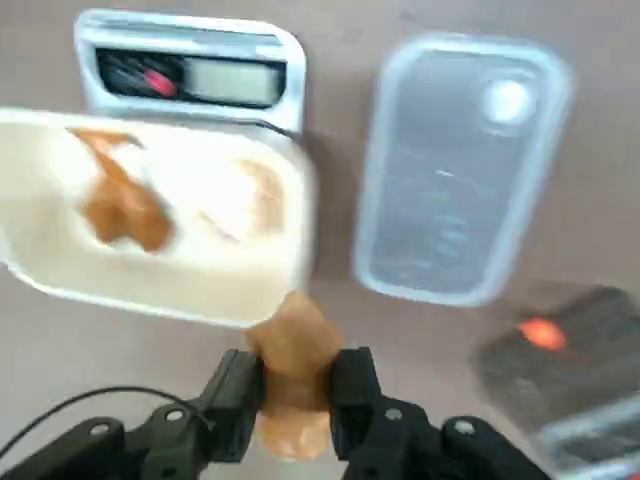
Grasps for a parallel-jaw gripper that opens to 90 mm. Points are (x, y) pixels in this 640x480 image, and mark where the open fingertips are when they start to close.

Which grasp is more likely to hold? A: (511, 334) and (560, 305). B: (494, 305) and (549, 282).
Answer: A

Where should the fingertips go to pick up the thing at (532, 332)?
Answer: [[508, 329], [562, 309]]

